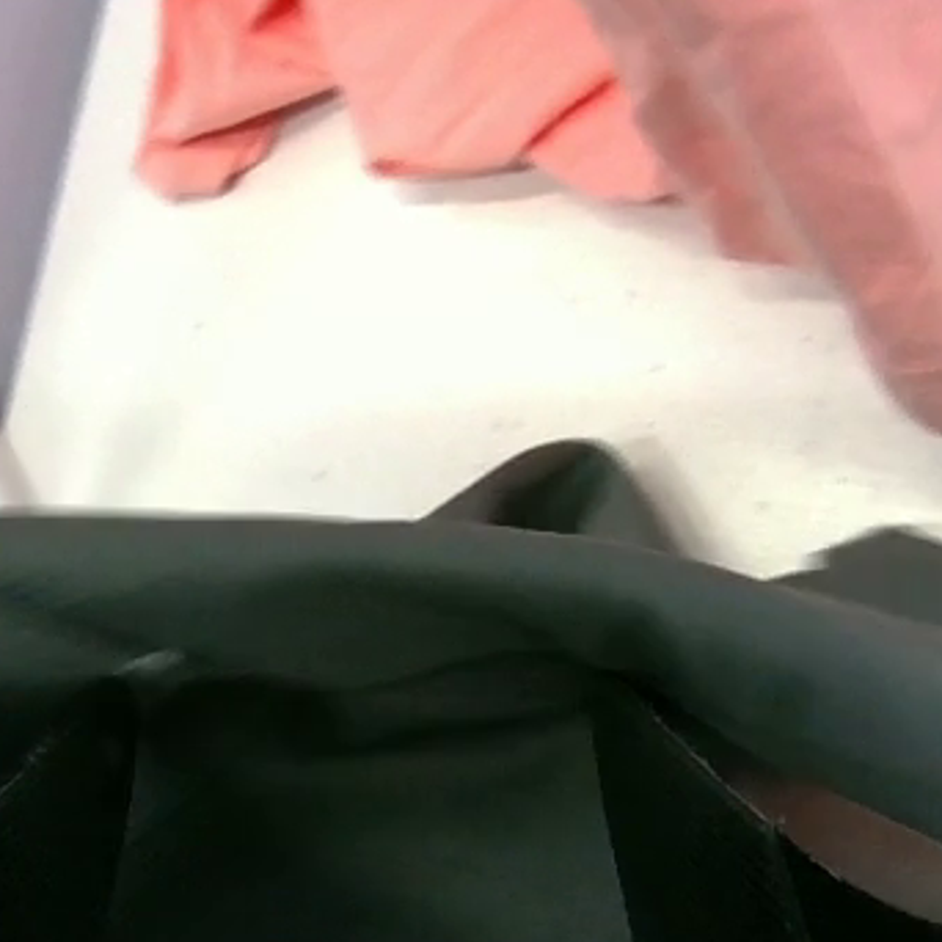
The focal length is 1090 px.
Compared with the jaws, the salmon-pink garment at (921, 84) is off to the right.
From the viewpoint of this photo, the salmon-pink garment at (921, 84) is 16.6 centimeters away.
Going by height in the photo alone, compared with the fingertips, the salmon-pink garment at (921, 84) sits higher.
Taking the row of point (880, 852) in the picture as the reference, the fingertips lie above it.
